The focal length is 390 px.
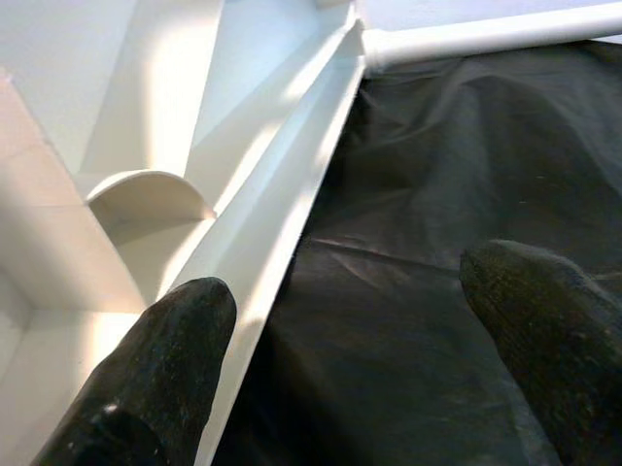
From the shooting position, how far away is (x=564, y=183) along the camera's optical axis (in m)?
0.297

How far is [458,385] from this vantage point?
0.173 metres

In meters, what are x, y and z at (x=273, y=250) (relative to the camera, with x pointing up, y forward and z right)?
(-0.013, 0.206, -0.020)

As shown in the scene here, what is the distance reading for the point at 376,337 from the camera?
0.646 feet

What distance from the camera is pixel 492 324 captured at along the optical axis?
0.087 m

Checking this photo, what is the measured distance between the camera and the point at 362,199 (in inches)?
11.77

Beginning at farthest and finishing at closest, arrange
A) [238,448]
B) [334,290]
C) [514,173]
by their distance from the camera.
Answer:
[514,173] > [334,290] > [238,448]

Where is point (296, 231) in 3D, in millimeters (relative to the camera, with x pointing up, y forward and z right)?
(-3, 224, -9)

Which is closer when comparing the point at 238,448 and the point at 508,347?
the point at 508,347

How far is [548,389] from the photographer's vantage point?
0.225 feet

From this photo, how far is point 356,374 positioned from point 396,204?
146 mm

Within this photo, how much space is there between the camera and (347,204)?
0.969ft

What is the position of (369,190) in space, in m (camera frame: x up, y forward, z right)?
(0.028, 0.308, 0.045)

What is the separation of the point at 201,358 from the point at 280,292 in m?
0.146

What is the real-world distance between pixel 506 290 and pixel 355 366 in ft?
0.381

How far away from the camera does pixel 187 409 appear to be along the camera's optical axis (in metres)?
0.068

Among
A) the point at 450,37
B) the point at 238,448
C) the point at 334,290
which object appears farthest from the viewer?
the point at 450,37

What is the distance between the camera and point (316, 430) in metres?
0.161

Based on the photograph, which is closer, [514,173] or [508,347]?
[508,347]

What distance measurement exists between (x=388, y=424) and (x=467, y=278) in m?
0.093

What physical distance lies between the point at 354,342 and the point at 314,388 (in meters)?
0.032

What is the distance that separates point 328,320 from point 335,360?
25mm

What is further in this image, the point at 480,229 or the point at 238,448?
the point at 480,229
